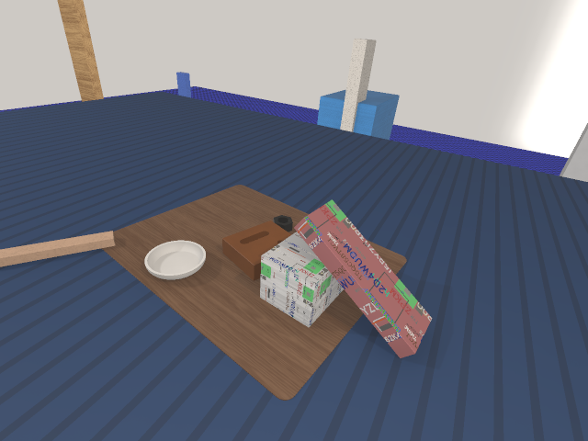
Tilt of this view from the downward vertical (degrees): 60 deg
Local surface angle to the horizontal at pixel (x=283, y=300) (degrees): 90 deg
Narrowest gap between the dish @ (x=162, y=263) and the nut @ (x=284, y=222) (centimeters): 10.7cm
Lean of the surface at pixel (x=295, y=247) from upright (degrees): 90 deg
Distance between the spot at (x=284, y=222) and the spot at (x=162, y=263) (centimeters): 17.5cm
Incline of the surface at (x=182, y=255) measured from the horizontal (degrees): 1 deg
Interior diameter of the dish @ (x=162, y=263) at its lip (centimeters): 6.0cm
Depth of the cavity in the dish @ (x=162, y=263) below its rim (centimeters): 1.0cm
